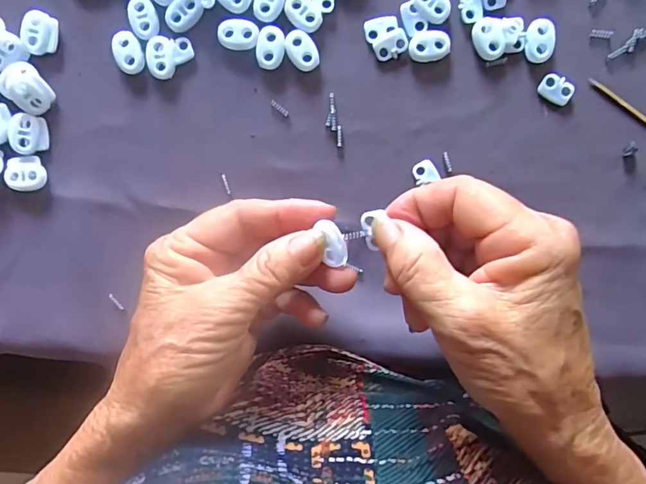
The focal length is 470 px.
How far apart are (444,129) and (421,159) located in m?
0.021

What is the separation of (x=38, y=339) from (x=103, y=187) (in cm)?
9.9

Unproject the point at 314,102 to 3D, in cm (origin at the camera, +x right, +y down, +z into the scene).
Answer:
(-0.5, -7.9, 26.7)

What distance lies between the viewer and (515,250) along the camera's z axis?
0.176 metres

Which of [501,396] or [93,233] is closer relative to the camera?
[501,396]

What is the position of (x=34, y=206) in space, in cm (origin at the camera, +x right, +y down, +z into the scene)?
(-16.7, -2.1, 27.3)

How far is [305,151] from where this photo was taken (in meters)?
0.271

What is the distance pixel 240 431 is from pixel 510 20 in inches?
10.09

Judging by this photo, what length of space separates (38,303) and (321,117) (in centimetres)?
19.9

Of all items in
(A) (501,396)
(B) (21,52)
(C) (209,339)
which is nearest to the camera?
(A) (501,396)

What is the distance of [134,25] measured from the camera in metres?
0.258

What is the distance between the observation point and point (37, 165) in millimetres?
268

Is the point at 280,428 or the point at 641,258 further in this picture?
the point at 641,258

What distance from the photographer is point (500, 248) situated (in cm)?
17.9

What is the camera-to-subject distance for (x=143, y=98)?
0.268 m

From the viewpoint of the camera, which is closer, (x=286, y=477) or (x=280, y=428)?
(x=286, y=477)

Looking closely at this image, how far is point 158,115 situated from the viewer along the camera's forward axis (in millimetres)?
269

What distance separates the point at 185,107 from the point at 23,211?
0.112 meters

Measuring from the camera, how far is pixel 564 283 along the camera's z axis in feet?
0.562

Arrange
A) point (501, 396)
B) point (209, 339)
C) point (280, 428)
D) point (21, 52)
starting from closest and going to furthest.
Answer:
point (501, 396) < point (209, 339) < point (280, 428) < point (21, 52)

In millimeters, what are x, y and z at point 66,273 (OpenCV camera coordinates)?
(-151, 18, 279)

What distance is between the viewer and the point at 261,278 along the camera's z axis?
8.04 inches

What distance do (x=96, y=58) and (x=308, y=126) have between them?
12.3 centimetres
